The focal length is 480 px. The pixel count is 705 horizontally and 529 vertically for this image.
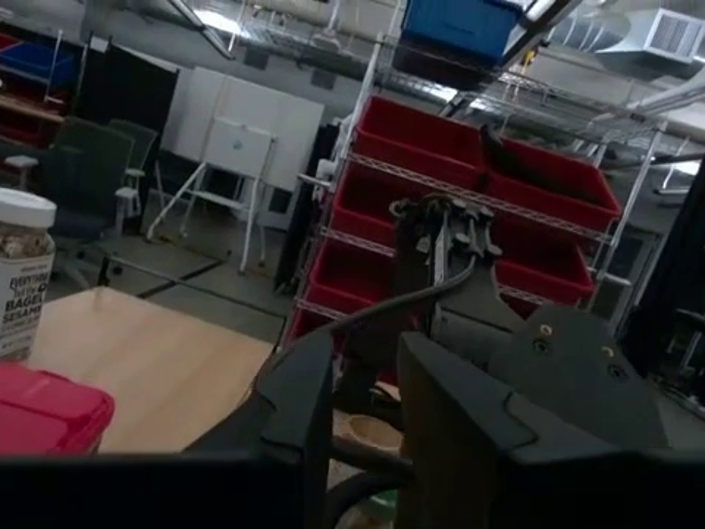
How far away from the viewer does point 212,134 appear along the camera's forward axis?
4969 mm

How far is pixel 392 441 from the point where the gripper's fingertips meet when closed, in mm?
381

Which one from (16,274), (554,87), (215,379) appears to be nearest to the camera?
(16,274)

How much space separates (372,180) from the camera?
6.908ft

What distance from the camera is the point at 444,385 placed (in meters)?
0.08

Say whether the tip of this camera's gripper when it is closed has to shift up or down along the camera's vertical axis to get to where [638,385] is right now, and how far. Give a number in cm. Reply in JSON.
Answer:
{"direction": "down", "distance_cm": 2.4}

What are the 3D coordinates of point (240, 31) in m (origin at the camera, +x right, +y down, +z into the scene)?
(-1.167, -2.411, 4.862)

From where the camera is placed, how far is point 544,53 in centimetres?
372.2

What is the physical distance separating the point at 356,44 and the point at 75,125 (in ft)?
9.59

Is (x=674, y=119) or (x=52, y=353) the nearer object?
(x=52, y=353)

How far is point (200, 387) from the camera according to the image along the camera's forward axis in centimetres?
35.7

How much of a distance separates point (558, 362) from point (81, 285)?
3211 mm

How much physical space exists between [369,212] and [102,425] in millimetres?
2000

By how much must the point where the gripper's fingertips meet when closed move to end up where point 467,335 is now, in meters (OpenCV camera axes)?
(0.063, 0.021, 0.168)

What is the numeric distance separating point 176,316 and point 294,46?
5129 millimetres

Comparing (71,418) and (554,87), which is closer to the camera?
(71,418)

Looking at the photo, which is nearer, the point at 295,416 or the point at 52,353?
the point at 295,416

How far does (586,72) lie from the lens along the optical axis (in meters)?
3.84

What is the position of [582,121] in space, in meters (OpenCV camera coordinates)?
(1.794, -1.121, 3.836)

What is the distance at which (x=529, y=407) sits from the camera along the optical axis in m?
0.07

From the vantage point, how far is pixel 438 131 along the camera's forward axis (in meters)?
2.14

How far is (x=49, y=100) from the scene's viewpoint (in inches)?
144.16

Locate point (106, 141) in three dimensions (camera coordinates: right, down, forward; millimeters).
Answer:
(-1551, -773, 2898)

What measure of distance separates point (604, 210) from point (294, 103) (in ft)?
12.59

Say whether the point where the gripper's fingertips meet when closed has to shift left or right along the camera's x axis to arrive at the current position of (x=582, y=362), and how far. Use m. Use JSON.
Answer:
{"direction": "right", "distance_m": 0.083}

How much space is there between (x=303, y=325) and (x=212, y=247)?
125.09 inches

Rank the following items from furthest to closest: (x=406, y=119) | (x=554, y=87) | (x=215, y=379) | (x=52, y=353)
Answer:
(x=554, y=87)
(x=406, y=119)
(x=215, y=379)
(x=52, y=353)
